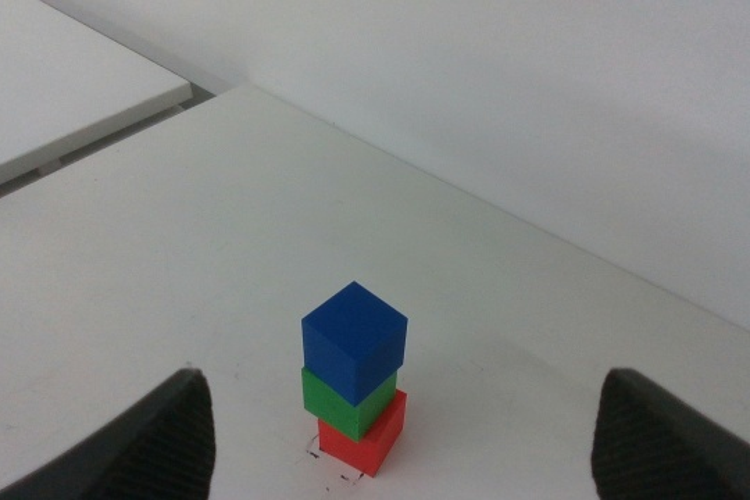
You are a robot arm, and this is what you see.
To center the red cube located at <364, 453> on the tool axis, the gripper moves 14 mm to the left and 233 mm down.
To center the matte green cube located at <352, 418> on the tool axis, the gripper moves 22 mm to the left and 188 mm down.
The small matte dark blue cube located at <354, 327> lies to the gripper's left.
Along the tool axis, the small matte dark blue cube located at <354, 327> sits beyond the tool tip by 255 mm.
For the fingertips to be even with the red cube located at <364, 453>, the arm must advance 286 mm.
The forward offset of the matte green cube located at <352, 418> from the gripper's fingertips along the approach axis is 264 mm.
